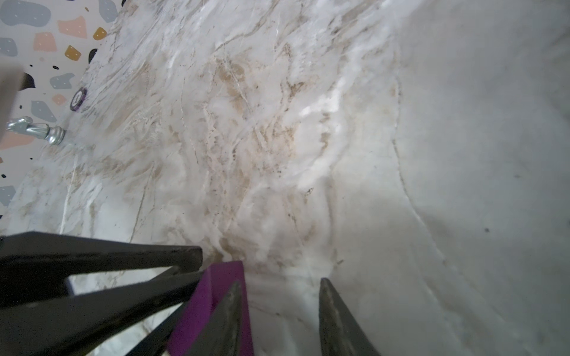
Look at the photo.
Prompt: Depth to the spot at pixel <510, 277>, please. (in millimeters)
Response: Maybe 73 millimeters.

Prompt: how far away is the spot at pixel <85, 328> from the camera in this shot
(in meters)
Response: The spot at pixel <85, 328> sits about 0.062 meters away.

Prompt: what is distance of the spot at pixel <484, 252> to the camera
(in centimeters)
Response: About 7.7 centimeters from the camera.

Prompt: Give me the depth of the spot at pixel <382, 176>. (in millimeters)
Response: About 100 millimeters.

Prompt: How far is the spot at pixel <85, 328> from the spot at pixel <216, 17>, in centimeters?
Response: My estimate is 25.1 centimeters.

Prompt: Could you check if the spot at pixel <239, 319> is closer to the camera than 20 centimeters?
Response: Yes

